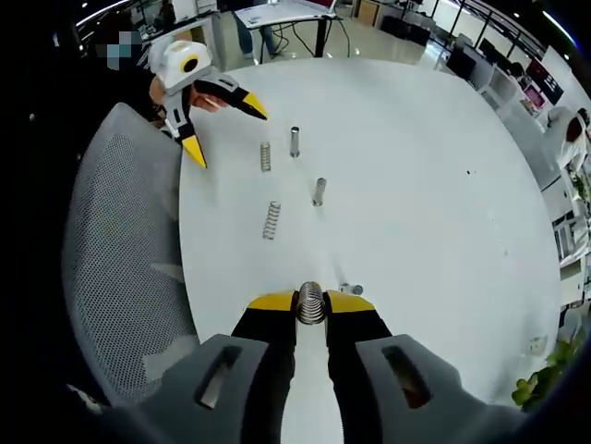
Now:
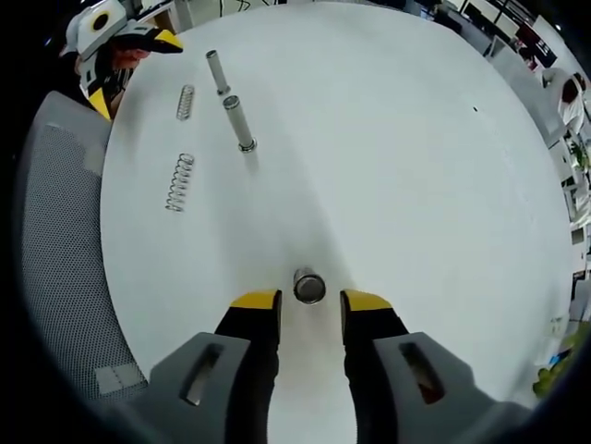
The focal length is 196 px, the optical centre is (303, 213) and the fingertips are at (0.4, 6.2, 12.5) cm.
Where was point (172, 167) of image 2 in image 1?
[262, 209]
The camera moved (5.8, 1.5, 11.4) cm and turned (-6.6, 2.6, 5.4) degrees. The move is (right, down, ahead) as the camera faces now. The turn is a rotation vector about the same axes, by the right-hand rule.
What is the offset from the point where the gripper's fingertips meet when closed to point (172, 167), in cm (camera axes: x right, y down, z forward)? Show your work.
Match in image 1: (262, 209)
Lens distortion: too large to triangulate
Depth ~ 16.1 cm
Right of the camera ~ -13.1 cm
Down from the camera ~ -4.6 cm
Offset = (right, down, depth) - fingertips = (-13.1, -4.6, 16.1) - (0.4, 6.2, 12.5) = (-13.5, -10.8, 3.6) cm
Would closing now pinch that exact spot? no
